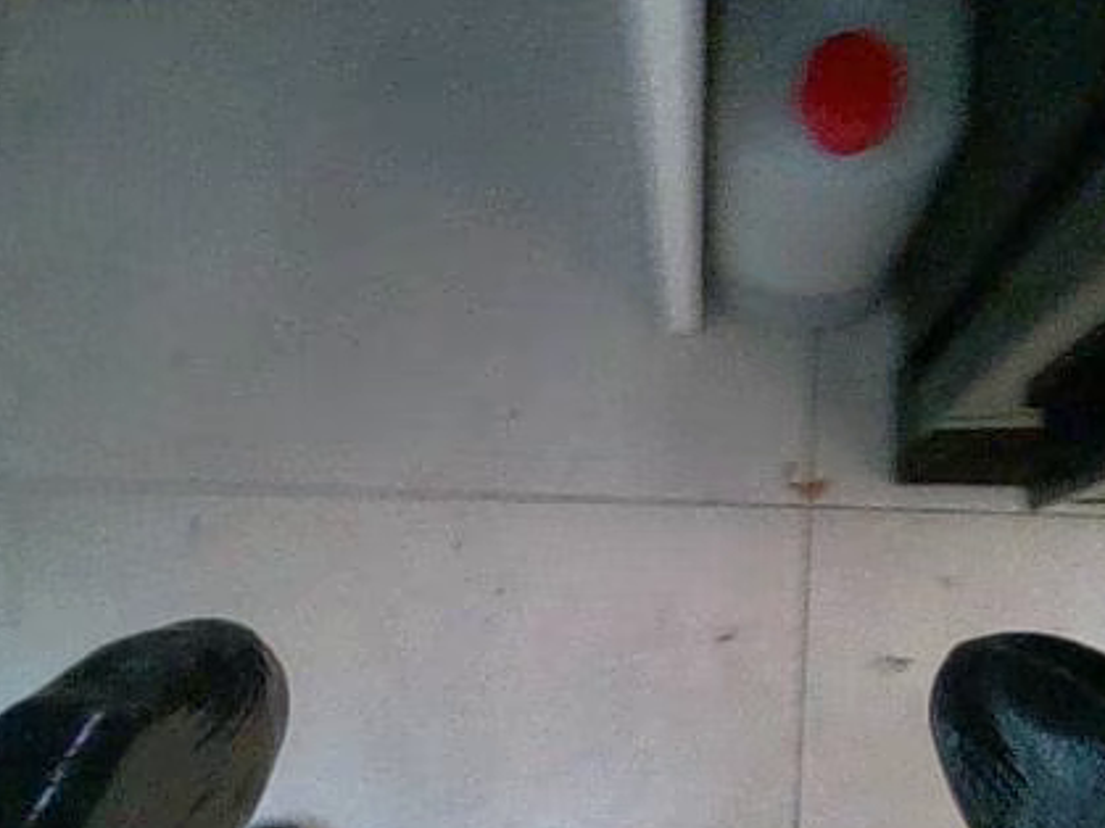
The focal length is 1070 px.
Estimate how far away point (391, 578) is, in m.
0.697
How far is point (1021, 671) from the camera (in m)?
0.092
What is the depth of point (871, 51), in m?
0.452
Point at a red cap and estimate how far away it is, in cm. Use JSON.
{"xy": [845, 106], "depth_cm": 45.6}
